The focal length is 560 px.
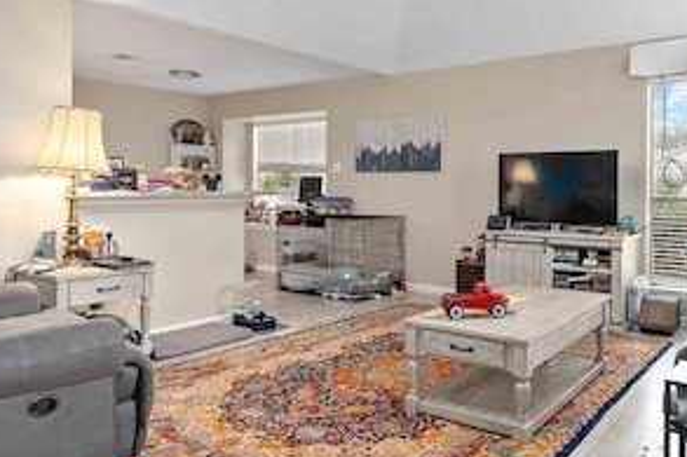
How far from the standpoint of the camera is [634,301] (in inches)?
164

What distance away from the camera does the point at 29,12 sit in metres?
3.86

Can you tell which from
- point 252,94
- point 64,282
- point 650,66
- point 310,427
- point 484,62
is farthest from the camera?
point 252,94

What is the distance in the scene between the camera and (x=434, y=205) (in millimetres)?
6004

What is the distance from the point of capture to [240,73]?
6.86 m

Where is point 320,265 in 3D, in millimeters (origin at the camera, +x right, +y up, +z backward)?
(-171, -395, -6496)

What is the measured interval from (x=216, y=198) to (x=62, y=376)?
2.83 m

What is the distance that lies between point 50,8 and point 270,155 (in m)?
4.69

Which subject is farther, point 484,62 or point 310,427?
point 484,62

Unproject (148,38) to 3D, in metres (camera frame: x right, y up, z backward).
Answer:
(-1.66, 1.74, -5.41)

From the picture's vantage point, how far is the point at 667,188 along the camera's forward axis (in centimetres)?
435

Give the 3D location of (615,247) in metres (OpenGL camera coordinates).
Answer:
(2.21, -0.15, -4.20)

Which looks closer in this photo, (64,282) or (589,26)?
(64,282)

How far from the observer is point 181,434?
9.17ft

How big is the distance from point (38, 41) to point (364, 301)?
3324 millimetres

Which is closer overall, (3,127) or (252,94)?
(3,127)

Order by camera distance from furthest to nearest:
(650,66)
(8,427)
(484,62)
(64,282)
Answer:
1. (484,62)
2. (650,66)
3. (64,282)
4. (8,427)

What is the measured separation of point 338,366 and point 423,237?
9.18 ft

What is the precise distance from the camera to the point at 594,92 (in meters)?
4.67

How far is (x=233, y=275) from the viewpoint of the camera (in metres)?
5.12

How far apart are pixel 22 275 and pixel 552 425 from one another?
315 centimetres

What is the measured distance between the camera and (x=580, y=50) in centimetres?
473

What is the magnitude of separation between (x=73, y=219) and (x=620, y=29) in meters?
4.29
